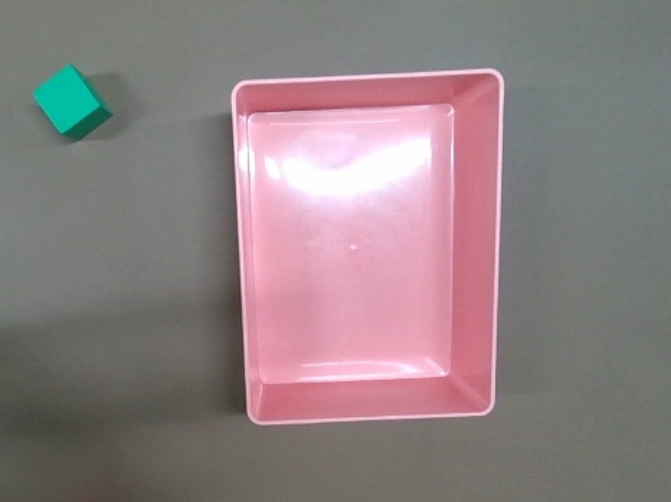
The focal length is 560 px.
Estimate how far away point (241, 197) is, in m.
0.512
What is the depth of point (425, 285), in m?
0.615
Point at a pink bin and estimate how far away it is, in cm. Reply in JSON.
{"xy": [478, 242], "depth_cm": 54.4}
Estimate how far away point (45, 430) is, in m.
0.657
